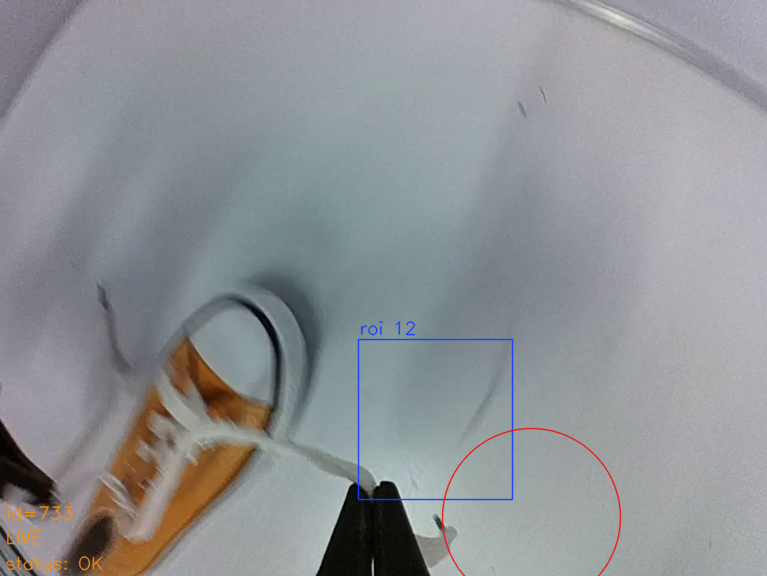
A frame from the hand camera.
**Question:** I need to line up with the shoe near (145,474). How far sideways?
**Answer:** Left: 14.1 cm.

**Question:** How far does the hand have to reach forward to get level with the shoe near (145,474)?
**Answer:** ~7.4 cm.

